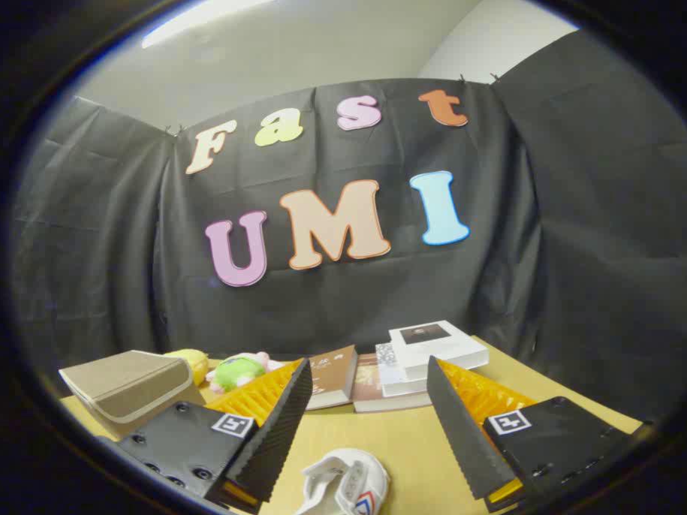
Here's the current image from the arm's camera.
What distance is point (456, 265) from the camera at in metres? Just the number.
0.874
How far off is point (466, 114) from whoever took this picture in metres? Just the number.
0.932
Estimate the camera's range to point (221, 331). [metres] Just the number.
0.940
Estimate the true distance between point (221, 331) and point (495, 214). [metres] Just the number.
1.271
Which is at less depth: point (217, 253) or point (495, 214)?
point (495, 214)
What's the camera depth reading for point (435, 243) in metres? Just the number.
0.905
